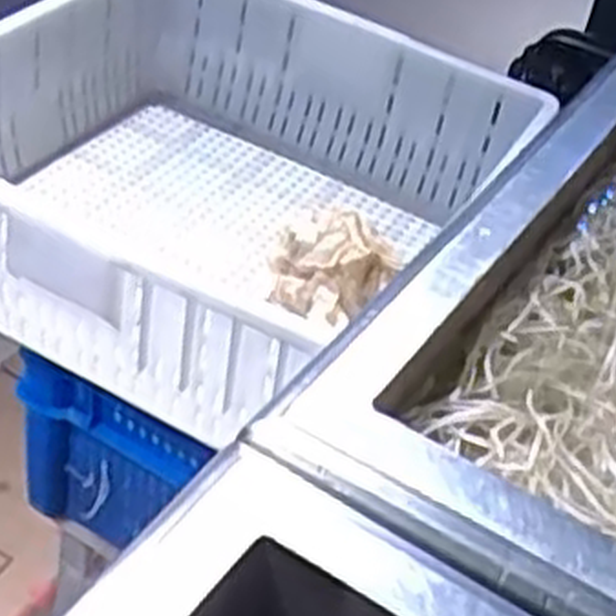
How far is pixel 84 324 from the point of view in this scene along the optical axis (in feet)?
2.835

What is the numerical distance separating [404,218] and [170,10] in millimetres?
348

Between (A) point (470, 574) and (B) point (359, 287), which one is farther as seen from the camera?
(B) point (359, 287)

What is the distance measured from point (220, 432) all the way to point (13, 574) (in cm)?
69.4

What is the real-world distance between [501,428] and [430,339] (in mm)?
71

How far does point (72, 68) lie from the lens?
3.803ft

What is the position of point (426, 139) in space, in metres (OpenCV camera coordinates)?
(0.125, -0.177, 1.180)

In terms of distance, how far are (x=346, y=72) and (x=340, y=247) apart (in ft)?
0.971

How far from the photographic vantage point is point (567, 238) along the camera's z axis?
34.61 inches

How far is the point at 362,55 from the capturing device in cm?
114.5

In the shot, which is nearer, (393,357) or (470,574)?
(470,574)

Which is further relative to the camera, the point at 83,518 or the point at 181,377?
the point at 83,518

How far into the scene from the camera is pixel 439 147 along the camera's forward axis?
1.177m

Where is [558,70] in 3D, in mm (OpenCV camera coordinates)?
(279, -265, 1251)

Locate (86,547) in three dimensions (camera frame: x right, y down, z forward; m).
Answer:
(-0.232, 0.250, 1.196)

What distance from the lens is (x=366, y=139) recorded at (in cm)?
120.0

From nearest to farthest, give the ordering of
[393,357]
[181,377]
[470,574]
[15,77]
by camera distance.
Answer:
1. [470,574]
2. [393,357]
3. [181,377]
4. [15,77]

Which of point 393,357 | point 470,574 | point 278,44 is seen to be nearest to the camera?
point 470,574

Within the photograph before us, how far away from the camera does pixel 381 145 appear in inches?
47.09

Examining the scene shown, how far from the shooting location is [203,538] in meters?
0.634

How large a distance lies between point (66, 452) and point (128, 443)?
0.106 m

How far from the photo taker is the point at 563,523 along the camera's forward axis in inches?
23.41

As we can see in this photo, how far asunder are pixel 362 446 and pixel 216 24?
71.1 centimetres
